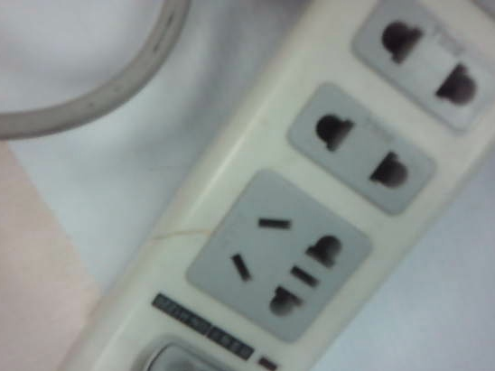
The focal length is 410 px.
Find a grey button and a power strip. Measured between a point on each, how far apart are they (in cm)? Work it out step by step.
Grey button: pixel (173, 360), depth ≈ 10.6 cm
Power strip: pixel (376, 108), depth ≈ 9.1 cm
Offset in the image plane ≈ 7.7 cm
Depth offset = 10.6 − 9.1 = 1.5 cm
Distance = √(offset in the image plane² + depth offset²) = √(7.7² + 1.5²) = 7.8 cm
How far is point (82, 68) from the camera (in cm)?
12.1
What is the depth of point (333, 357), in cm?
14.8
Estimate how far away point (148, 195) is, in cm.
13.1
